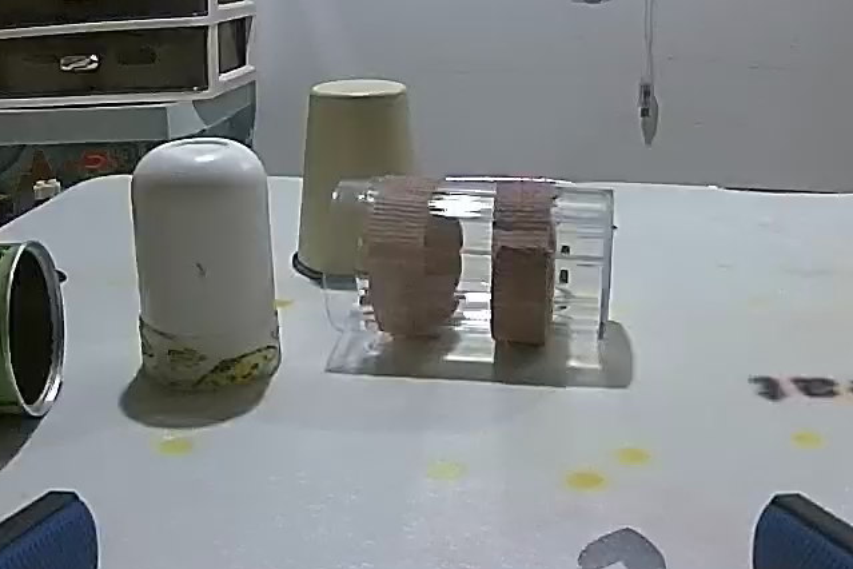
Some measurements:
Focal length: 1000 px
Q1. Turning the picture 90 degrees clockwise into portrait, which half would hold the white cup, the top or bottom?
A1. Top

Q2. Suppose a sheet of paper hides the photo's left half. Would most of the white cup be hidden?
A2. Yes

